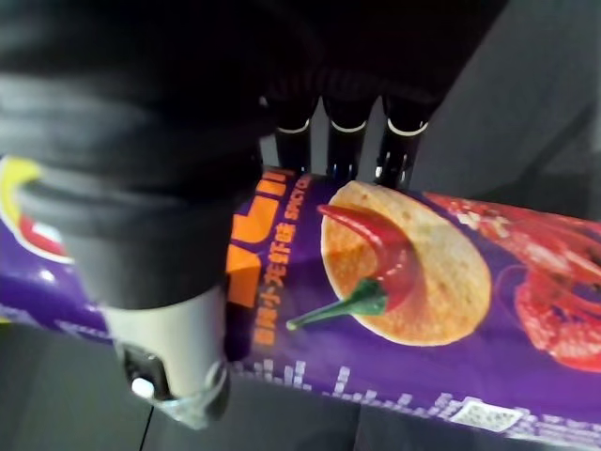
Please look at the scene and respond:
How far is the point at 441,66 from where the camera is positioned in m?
0.066

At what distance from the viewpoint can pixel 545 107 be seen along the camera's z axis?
0.654 feet

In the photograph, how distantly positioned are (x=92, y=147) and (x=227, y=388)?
7.3 centimetres

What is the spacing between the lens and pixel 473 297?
0.283 feet

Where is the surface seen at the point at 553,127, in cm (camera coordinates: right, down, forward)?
(17.7, -7.4, 19.2)

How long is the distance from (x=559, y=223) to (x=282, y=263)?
0.098 meters

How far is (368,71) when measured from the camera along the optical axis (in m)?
0.065

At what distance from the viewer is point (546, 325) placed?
8.2 centimetres

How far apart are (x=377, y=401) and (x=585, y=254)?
0.082m

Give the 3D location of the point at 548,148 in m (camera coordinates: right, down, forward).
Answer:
(0.174, -0.060, 0.192)

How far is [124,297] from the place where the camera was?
58 millimetres

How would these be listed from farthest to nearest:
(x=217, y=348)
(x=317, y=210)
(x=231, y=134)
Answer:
1. (x=317, y=210)
2. (x=217, y=348)
3. (x=231, y=134)

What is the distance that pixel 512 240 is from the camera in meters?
0.093

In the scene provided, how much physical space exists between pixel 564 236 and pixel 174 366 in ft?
0.416

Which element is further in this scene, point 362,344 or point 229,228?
point 362,344

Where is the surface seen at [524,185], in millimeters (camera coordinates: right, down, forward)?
(164, -36, 202)

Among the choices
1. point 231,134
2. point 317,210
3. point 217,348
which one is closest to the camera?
point 231,134

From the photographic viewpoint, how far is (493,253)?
3.58 inches

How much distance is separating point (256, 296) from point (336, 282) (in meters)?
0.025

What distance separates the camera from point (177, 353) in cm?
6.7

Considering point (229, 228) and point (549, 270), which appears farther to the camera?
point (549, 270)

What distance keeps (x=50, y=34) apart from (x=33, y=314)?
0.092 meters

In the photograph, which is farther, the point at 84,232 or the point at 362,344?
the point at 362,344
